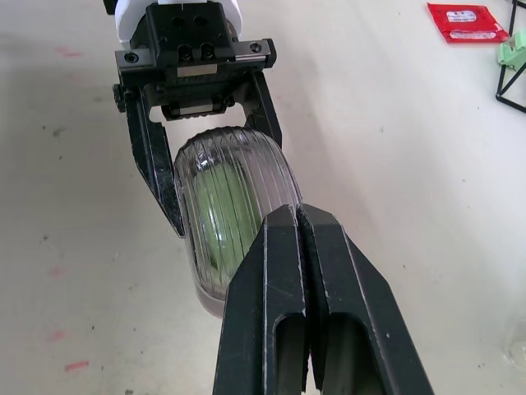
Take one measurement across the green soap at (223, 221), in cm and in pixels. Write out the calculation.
True size ≈ 2.0 cm
Opposite edges: (201, 227), (258, 213)
Size in the image = √((258 - 201)² + (227 - 213)²) = 59 px
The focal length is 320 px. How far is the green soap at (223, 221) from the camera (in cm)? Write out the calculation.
Depth = focal length × true size / size in the image = 320 × 2.0 / 59 = 10.8 cm
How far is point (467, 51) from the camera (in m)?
0.324
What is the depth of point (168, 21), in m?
0.139
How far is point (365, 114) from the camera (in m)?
0.265
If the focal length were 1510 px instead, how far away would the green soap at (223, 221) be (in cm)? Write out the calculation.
Depth = focal length × true size / size in the image = 1510 × 2.0 / 59 = 51.2 cm
